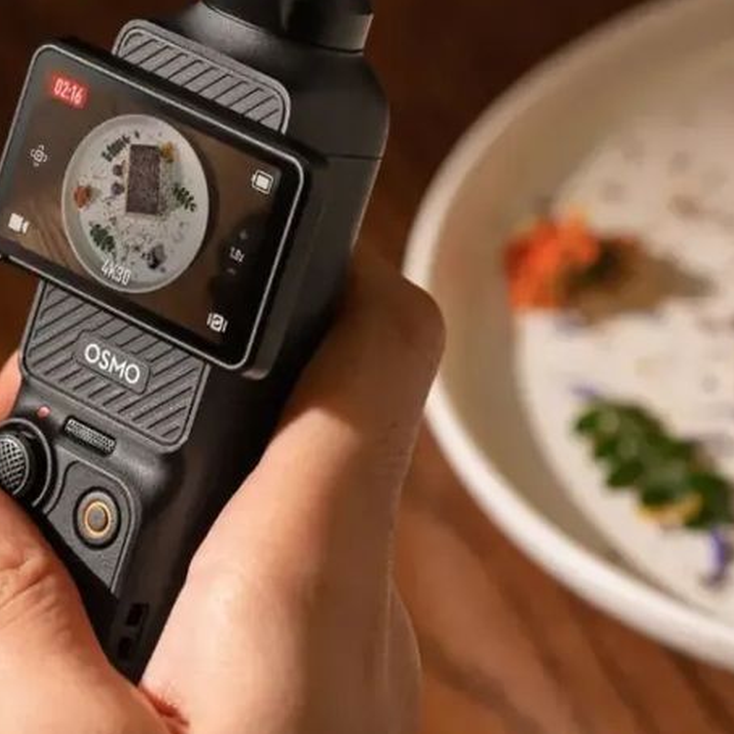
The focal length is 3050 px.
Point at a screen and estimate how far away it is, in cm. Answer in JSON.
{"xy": [143, 204], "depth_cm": 41.5}
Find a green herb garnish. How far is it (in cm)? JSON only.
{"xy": [657, 464], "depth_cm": 52.7}
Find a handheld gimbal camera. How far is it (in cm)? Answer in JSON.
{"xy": [223, 146], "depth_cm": 40.6}
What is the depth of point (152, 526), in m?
0.421
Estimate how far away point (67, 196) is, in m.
0.421
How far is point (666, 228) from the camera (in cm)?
56.8
